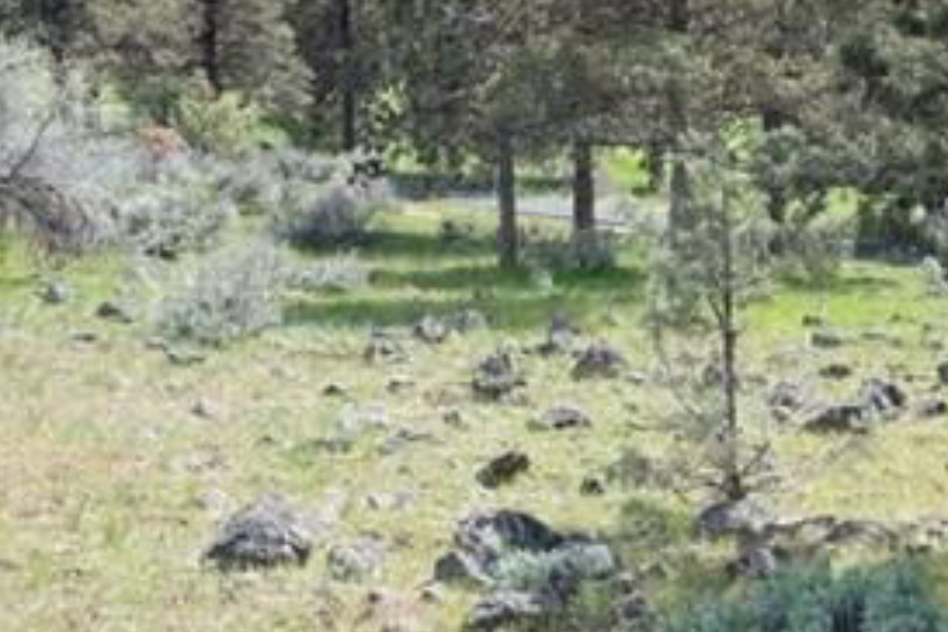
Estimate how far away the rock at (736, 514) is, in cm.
648.1
